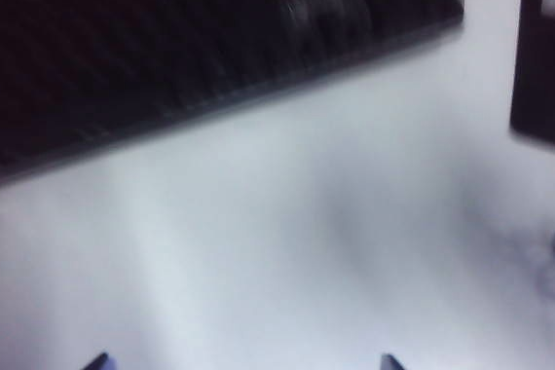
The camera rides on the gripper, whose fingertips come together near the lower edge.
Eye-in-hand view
How far must you still advance to be level with the black keyboard @ x=158, y=39?
A. 25.1 centimetres B. 17.0 centimetres C. 37.1 centimetres D. 55.0 centimetres
A. 25.1 centimetres
Looking at the image, how far left or right of the fingertips is the black keyboard @ x=158, y=39?
A. 8.3 centimetres right B. 8.3 centimetres left
B. 8.3 centimetres left
